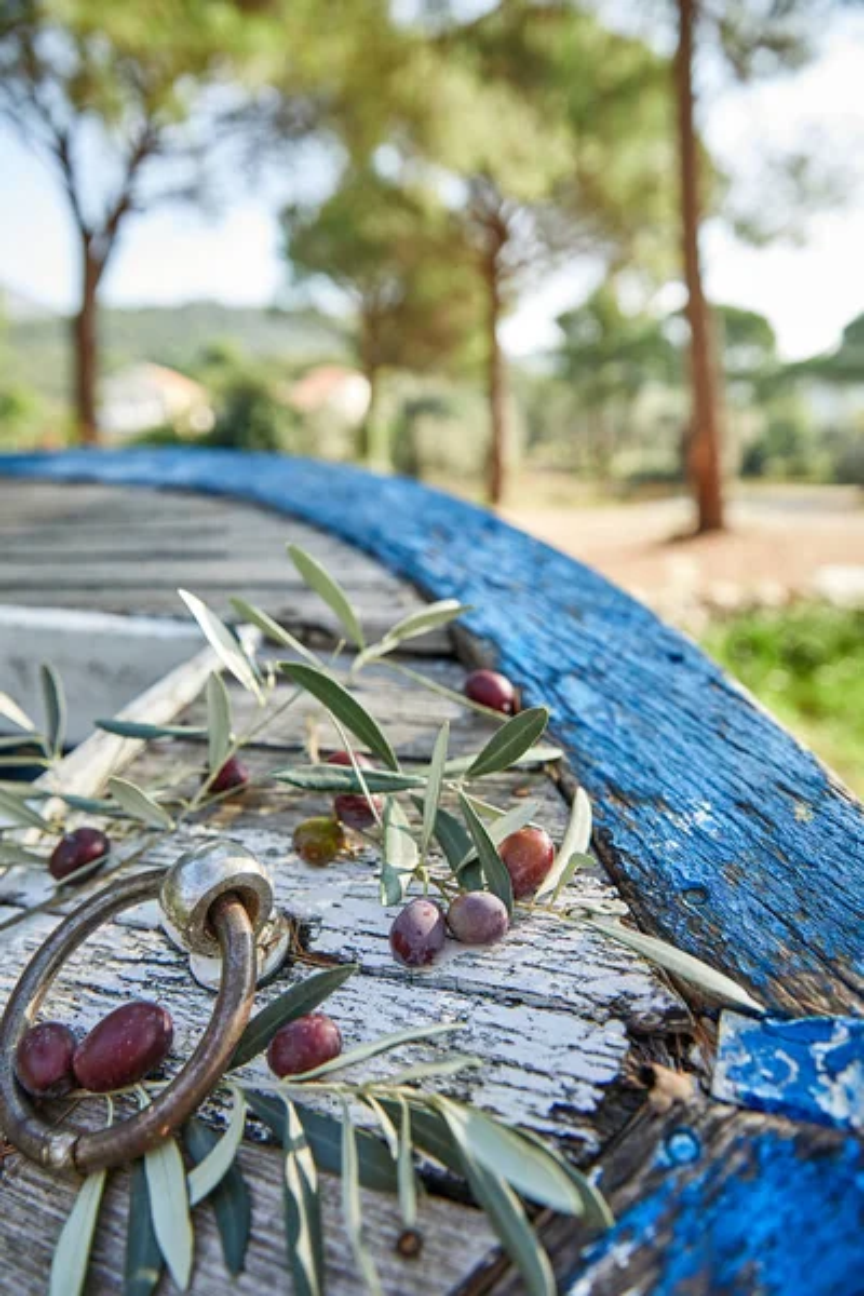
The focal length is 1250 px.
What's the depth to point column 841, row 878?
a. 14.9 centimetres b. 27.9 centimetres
b.
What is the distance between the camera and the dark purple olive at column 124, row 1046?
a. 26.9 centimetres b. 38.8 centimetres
a.
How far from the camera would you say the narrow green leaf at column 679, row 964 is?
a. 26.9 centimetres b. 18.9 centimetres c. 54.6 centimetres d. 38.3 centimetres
a.
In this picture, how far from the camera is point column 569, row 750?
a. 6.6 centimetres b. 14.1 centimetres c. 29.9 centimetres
c.
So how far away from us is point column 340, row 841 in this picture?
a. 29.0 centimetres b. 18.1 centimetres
a.
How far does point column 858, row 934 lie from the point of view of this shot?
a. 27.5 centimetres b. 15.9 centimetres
a.
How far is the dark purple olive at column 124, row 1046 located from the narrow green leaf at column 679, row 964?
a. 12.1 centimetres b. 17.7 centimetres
a.
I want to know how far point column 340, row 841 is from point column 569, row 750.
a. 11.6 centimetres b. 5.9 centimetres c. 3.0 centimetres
b.
